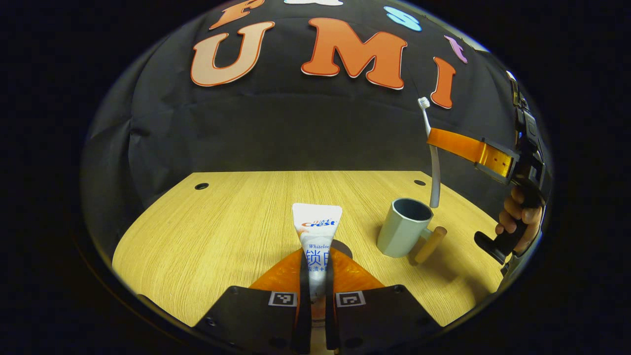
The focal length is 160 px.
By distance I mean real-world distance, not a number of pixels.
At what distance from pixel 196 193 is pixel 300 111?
426 mm

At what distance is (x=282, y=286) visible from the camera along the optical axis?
0.073 m

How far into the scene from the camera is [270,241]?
250 mm

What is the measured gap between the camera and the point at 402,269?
190mm

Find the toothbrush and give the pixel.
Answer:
(434, 167)

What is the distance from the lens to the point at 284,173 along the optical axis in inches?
21.53

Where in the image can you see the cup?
(404, 227)

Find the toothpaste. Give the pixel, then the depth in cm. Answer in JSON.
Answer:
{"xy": [316, 231], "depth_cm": 12.0}

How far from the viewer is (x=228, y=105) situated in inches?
15.68

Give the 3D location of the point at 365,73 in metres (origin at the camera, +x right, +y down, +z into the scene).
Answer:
(0.162, -0.403, 0.385)

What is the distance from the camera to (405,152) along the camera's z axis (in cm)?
58.3

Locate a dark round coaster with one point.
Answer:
(340, 246)

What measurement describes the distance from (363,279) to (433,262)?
9.31 inches

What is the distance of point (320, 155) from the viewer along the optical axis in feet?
1.847

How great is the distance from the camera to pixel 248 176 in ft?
1.627

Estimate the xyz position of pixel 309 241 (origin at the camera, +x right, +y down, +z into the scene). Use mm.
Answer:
(-5, 54, 115)

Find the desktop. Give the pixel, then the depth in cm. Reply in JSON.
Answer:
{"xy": [222, 222], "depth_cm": 27.8}

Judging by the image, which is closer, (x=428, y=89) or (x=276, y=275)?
(x=276, y=275)

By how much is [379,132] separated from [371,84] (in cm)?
21.0

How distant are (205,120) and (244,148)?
19.5cm

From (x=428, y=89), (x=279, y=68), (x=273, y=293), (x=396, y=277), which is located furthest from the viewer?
(x=428, y=89)

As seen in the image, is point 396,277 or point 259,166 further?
point 259,166
